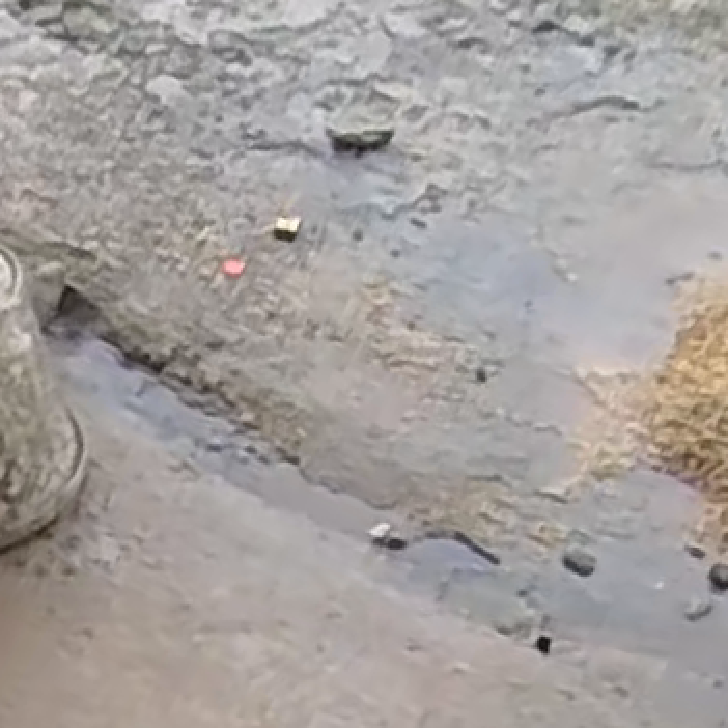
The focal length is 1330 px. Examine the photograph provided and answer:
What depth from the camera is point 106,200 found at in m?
2.196

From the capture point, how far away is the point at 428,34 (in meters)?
2.721

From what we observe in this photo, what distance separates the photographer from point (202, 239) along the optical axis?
2149 mm

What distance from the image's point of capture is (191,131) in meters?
2.352

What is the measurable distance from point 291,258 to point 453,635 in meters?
0.781

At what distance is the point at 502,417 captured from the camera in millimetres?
1878

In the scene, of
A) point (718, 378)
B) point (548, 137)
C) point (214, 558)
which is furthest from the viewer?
point (548, 137)

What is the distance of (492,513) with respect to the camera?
5.697ft

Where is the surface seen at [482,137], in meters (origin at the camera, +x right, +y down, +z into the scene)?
(0.216, -0.412, 2.442)

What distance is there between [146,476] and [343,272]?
0.487m

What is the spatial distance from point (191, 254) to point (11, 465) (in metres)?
0.601

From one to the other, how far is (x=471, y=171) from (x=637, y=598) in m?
0.991

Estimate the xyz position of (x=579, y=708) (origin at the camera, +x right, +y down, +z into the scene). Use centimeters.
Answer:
(24.0, 38.3, 145.4)

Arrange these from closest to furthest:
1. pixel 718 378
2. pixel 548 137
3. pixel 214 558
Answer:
pixel 214 558 < pixel 718 378 < pixel 548 137

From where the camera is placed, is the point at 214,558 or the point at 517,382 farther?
the point at 517,382

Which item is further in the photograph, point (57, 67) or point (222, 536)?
point (57, 67)

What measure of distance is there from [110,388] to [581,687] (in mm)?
834

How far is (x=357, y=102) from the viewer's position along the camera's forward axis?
248.3 cm

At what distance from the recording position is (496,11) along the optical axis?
271.5 cm

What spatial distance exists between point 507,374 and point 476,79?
884mm

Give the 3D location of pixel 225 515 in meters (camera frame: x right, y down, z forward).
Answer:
(-0.183, 0.199, 1.742)

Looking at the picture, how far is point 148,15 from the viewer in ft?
8.778
